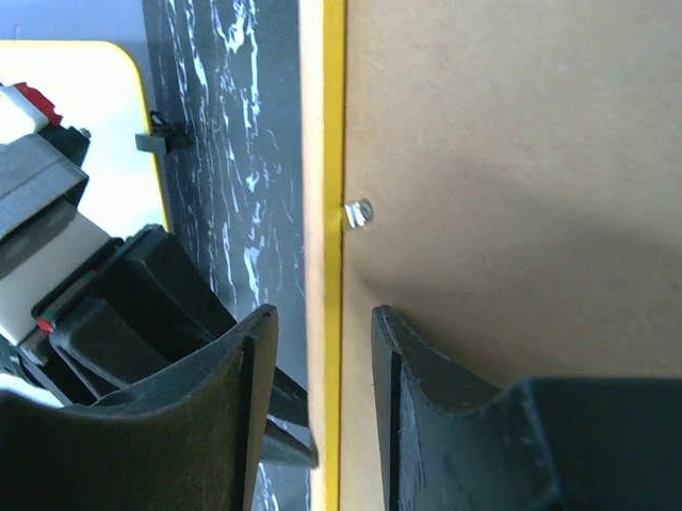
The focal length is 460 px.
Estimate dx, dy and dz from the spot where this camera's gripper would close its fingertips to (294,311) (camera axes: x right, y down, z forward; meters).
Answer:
(-0.019, 0.011, 0.103)

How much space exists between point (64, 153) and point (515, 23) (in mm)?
159

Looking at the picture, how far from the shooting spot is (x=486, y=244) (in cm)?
11.0

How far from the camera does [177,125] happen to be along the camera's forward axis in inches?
15.79

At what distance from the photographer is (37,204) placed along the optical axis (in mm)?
147

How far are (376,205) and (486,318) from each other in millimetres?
51

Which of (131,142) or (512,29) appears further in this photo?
(131,142)

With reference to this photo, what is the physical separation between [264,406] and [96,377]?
0.304 feet

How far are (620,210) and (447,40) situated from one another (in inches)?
2.17

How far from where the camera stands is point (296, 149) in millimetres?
210

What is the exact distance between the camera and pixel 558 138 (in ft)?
0.290

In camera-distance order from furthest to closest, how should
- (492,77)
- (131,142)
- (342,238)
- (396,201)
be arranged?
(131,142) > (342,238) > (396,201) > (492,77)

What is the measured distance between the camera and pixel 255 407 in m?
0.113

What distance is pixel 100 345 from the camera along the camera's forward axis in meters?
0.174

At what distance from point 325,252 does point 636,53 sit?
11.3cm

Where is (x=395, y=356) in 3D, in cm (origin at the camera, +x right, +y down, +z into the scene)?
(1.2, 2.1, 9.8)

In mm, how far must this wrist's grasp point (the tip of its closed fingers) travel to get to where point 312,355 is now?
50

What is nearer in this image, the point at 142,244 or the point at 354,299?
the point at 354,299

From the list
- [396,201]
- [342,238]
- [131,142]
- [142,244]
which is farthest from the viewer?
[131,142]

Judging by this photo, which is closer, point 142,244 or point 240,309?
point 142,244

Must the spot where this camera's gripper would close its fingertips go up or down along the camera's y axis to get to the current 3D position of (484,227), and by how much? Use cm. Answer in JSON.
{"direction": "up", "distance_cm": 2.6}

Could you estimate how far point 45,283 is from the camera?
18.3 centimetres

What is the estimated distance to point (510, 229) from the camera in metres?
0.103

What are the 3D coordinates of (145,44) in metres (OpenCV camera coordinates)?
(-0.194, -0.210, 0.459)

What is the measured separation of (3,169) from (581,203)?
16.4 centimetres

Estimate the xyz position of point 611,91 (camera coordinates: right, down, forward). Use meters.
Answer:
(0.046, -0.028, 0.078)

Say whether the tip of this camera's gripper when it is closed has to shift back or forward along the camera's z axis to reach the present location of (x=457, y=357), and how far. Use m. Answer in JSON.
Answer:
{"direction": "back", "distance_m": 0.020}
